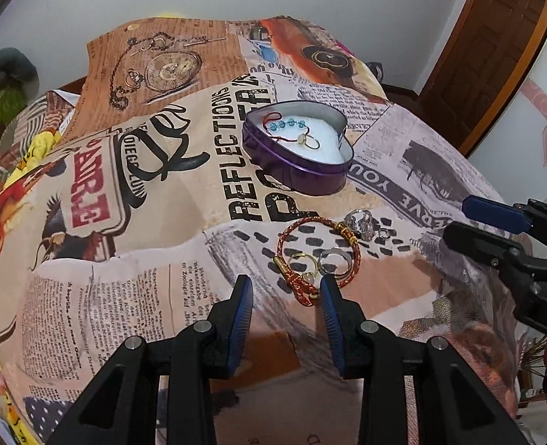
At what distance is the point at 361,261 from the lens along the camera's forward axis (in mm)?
151

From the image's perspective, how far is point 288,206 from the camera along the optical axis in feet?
0.592

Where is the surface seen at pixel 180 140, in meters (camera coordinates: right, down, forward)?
(-0.096, -0.083, 0.220)

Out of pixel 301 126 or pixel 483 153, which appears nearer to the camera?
pixel 301 126

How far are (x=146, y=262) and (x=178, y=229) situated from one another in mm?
33

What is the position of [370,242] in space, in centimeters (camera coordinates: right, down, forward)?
(7.5, 1.5, 17.2)

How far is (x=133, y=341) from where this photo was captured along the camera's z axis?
6.7 centimetres

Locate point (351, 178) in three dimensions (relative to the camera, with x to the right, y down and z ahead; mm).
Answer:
(73, -42, 213)

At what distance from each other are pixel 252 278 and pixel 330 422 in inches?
3.58

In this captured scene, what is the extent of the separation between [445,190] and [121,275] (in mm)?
323

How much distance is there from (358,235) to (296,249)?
54mm

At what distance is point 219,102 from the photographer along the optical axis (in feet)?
0.792

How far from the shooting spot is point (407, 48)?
1303 millimetres

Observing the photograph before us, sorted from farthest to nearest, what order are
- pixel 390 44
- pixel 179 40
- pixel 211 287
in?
1. pixel 390 44
2. pixel 179 40
3. pixel 211 287

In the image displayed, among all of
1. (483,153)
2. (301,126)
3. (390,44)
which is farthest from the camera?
(390,44)

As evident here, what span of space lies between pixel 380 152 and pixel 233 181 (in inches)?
6.60

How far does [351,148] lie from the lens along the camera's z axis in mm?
186

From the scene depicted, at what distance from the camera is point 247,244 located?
14.7 centimetres

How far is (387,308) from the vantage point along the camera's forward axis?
12.4cm

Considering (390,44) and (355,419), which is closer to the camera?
(355,419)

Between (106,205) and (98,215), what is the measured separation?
12 millimetres

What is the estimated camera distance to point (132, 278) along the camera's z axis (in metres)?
0.135

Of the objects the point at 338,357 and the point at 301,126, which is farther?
the point at 301,126
